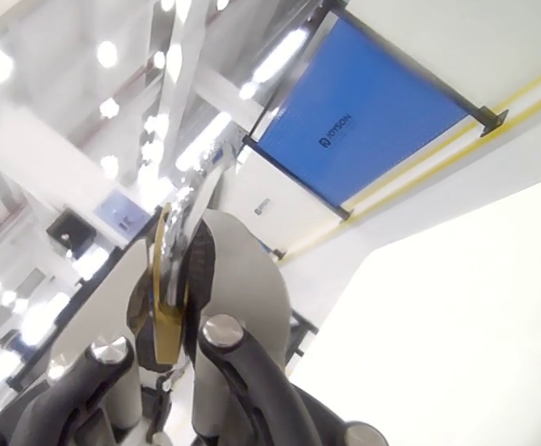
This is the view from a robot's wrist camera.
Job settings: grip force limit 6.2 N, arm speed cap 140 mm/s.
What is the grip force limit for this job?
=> 6.2 N
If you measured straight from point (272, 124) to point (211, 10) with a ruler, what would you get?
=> 2.05 metres
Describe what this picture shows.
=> A tilted wrist-camera view shows dark gripper fingers with silver tips around a shiny gold and silver object, with a bright white surface, partition panels and a brightly lit industrial ceiling behind.
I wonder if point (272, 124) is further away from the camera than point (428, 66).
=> Yes
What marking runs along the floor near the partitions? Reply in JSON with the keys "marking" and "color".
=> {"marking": "line", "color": "yellow"}
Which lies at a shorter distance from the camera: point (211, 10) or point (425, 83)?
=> Point (425, 83)
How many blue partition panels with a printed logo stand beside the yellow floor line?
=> There is one blue partition panel beside the yellow line.
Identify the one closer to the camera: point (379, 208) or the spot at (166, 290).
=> The spot at (166, 290)
